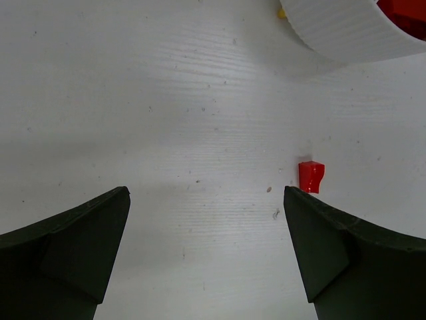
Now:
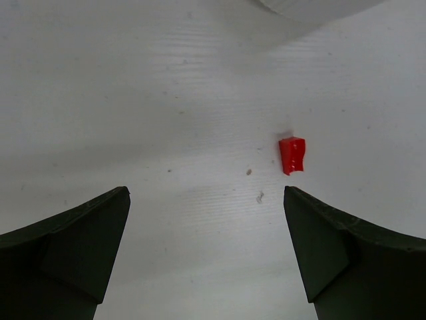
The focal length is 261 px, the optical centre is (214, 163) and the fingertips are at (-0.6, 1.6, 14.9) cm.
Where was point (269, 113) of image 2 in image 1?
[294, 137]
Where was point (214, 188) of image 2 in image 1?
[236, 201]
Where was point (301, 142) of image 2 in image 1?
[320, 166]
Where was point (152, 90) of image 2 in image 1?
[193, 105]
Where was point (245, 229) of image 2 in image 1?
[259, 242]
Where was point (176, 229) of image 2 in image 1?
[196, 236]
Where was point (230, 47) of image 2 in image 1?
[266, 74]
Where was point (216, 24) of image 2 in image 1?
[257, 52]
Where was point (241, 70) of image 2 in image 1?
[274, 95]
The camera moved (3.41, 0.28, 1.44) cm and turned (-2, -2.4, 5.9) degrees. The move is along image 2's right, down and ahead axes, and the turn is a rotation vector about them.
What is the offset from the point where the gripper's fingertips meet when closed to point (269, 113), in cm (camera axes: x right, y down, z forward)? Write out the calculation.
In image 1: (294, 137)
Lens distortion: small
Without the rotation = (294, 137) rotated by (2, 2.4, -5.9) degrees = (303, 119)
Shift in x = 303 - 269 = 34 px
Pixels from centre = 303 - 214 = 89 px
Depth = (focal length * move right - pixels from centre * move ahead) / shift = (261 * 3.41 - 89 * 1.44) / 34 = (890.01 - 128.16) / 34 = 761.85 / 34 = 22.4 cm
Right of the camera = (x - centre x) * depth / focal length = (269 - 214) * 22.4 / 261 = 4.7 cm
Down from the camera = (y - centre y) * depth / focal length = (113 - 163) * 22.4 / 261 = -4.3 cm
From the fingertips = (right, down, depth) - fingertips = (4.7, -4.3, 22.4) - (-0.6, 1.6, 14.9) = (5.3, -5.9, 7.5) cm
If I closed now, would that point be between the fingertips? no
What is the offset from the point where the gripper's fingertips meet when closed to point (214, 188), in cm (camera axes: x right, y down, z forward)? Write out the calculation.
In image 1: (236, 201)
Lens distortion: small
Without the rotation = (236, 201) rotated by (2, 2.4, -5.9) degrees = (250, 189)
Shift in x = 250 - 214 = 36 px
Pixels from centre = 250 - 214 = 36 px
Depth = (focal length * move right - pixels from centre * move ahead) / shift = (261 * 3.41 - 36 * 1.44) / 36 = (890.01 - 51.84) / 36 = 838.17 / 36 = 23.3 cm
Right of the camera = (x - centre x) * depth / focal length = (214 - 214) * 23.3 / 261 = 0.0 cm
Down from the camera = (y - centre y) * depth / focal length = (188 - 163) * 23.3 / 261 = 2.2 cm
From the fingertips = (right, down, depth) - fingertips = (0.0, 2.2, 23.3) - (-0.6, 1.6, 14.9) = (0.6, 0.6, 8.4) cm
If I closed now, would that point be between the fingertips? no
